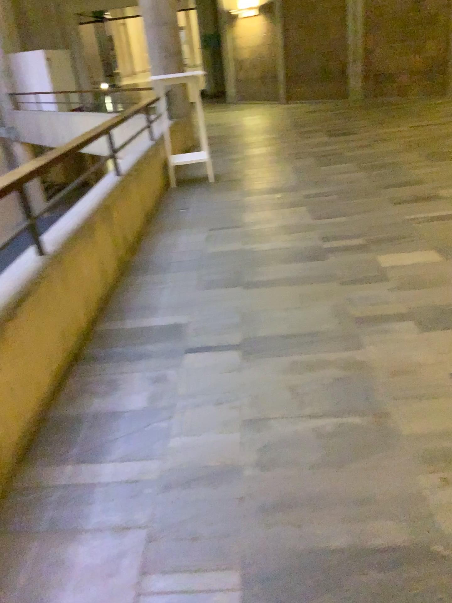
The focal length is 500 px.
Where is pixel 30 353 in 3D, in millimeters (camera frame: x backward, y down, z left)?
(-2254, 263, 875)

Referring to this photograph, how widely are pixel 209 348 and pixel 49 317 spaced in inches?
32.1

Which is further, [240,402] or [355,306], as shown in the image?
[355,306]

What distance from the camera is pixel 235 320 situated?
286cm

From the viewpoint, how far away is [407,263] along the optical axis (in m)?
3.26

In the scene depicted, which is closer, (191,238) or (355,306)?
(355,306)

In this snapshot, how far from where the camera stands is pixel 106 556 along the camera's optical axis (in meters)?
1.58

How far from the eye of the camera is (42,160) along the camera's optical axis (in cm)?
253

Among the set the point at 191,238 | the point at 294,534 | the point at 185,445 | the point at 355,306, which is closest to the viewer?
the point at 294,534

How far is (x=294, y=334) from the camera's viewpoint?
265 centimetres

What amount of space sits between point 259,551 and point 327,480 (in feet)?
1.18

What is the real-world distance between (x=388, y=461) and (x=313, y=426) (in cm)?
33

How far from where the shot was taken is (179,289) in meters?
3.31

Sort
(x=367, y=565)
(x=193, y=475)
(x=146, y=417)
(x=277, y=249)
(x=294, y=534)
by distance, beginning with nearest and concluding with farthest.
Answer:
(x=367, y=565) → (x=294, y=534) → (x=193, y=475) → (x=146, y=417) → (x=277, y=249)

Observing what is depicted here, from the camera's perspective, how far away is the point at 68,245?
2.80 metres

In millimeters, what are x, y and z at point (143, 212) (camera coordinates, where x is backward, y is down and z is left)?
(-4516, -748, 734)

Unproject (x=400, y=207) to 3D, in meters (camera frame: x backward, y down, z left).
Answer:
(-4.33, -0.76, -1.52)

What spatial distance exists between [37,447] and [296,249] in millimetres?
2312

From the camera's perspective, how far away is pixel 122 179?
407 centimetres

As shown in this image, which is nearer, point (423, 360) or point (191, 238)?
point (423, 360)

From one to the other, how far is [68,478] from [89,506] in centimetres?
18

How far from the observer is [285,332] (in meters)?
2.68

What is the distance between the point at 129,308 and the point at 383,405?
1.69m
